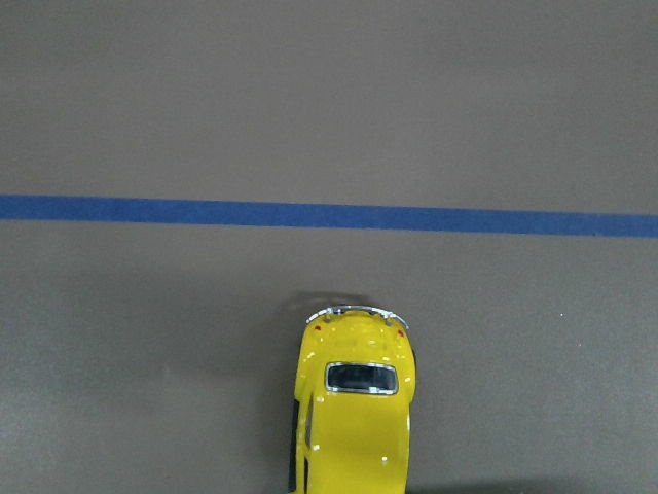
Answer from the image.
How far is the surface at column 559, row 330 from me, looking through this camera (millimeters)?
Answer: 207
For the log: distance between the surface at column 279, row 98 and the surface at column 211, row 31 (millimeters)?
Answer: 40
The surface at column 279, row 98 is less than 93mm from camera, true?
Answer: No
